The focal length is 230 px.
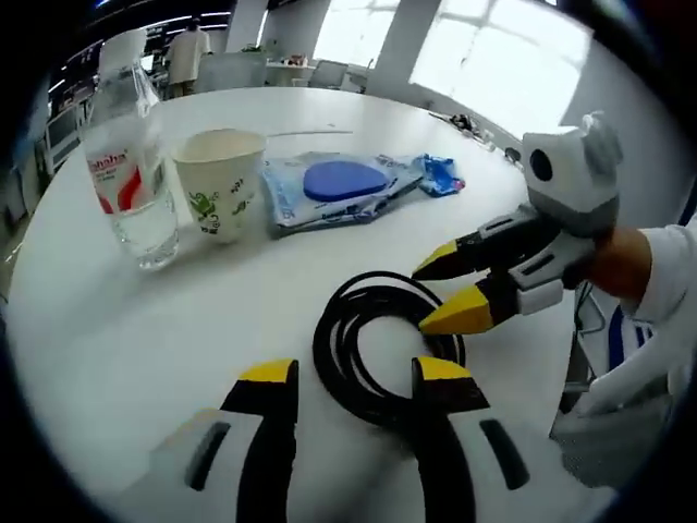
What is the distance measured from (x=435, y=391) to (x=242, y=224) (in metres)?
0.177

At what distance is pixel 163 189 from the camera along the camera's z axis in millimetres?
108

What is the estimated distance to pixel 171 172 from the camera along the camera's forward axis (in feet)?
0.697

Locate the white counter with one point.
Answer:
[98,327]

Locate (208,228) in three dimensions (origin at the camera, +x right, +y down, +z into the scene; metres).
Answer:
(-0.115, -0.024, 0.151)

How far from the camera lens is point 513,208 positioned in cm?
45.2

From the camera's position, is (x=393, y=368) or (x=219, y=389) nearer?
(x=219, y=389)

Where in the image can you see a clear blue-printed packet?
[338,187]

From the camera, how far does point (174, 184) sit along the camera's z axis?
0.658 ft

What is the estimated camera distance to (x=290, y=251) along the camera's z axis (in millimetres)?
187

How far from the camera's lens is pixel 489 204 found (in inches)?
15.77

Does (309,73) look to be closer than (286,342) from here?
No

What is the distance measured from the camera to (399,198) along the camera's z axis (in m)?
0.294

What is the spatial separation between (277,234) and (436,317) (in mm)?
146

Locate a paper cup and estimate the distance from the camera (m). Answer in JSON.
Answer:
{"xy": [220, 180], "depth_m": 0.124}

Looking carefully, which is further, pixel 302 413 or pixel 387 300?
pixel 387 300

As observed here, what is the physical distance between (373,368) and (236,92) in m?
0.900

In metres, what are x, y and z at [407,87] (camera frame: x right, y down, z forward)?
(0.629, -2.076, 2.155)

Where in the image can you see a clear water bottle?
(125, 180)

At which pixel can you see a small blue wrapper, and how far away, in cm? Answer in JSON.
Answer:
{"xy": [438, 174], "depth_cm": 37.2}

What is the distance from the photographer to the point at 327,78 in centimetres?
221.3
